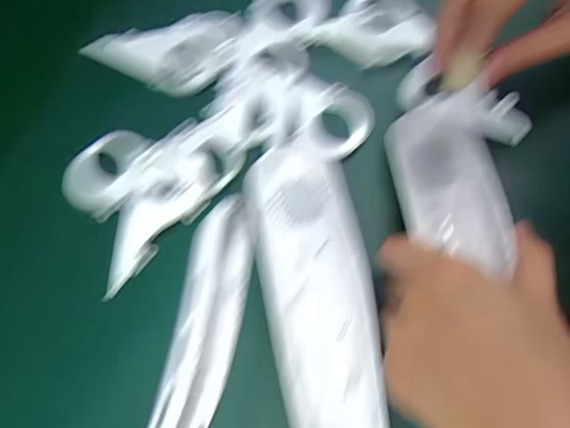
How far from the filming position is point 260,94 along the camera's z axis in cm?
32.1

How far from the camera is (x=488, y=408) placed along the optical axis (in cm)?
18.9

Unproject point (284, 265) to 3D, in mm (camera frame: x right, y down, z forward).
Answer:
(0, 29, 276)

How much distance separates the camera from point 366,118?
0.32 metres

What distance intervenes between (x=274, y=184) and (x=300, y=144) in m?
0.03

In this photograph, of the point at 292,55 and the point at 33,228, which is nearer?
the point at 292,55

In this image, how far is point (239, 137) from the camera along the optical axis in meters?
0.32

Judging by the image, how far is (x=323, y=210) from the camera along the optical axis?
30.1cm

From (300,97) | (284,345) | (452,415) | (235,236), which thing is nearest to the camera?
(452,415)

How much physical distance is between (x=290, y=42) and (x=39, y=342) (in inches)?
23.33

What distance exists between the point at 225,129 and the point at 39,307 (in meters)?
0.52

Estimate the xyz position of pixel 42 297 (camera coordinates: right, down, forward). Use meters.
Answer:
(-0.341, 0.116, 0.697)

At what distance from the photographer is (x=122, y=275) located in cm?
30.3

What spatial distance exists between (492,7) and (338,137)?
12.4 cm

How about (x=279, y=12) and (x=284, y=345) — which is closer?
(x=284, y=345)

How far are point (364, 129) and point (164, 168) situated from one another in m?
0.14

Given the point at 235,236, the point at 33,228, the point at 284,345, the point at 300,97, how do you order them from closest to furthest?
the point at 284,345, the point at 235,236, the point at 300,97, the point at 33,228

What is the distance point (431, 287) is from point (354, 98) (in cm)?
15.7

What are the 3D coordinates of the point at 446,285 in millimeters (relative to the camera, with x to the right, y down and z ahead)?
(76, 33, 221)

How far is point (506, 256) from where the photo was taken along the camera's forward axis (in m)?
0.25

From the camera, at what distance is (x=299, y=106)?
32.6 cm

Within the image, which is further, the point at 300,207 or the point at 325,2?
the point at 325,2

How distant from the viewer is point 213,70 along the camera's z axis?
337 millimetres
